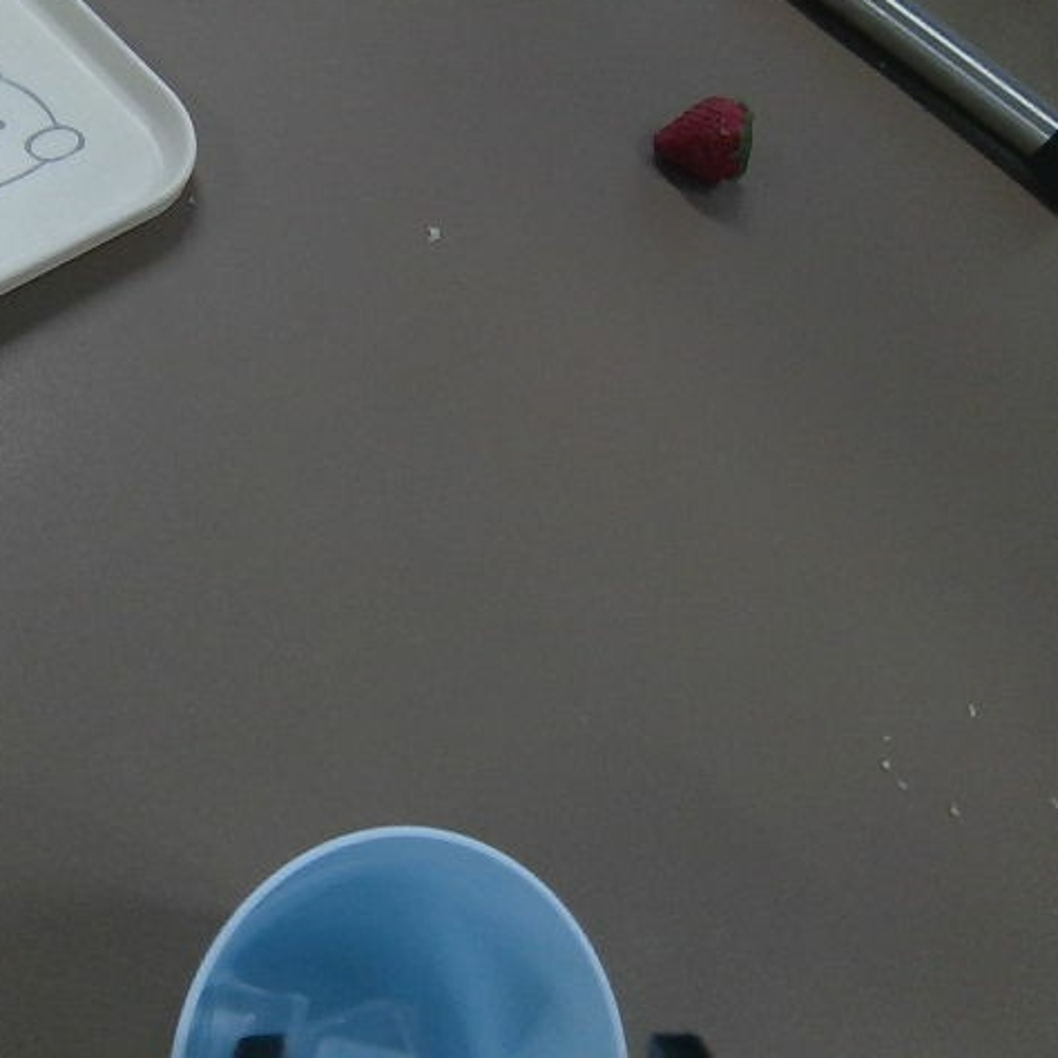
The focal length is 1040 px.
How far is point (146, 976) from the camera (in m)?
0.233
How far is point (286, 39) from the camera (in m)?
0.377
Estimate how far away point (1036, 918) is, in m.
0.314
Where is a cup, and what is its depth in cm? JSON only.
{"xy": [418, 936], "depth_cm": 21.2}
